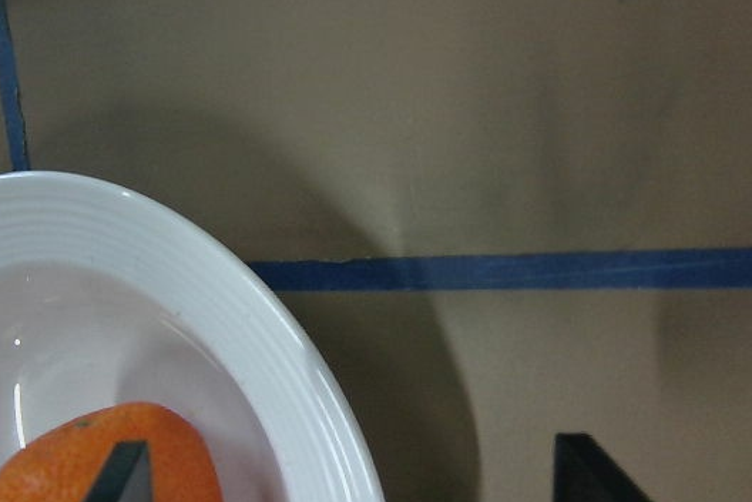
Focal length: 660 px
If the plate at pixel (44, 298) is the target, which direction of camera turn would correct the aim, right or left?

Left.

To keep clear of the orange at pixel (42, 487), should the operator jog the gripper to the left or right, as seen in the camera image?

Right.

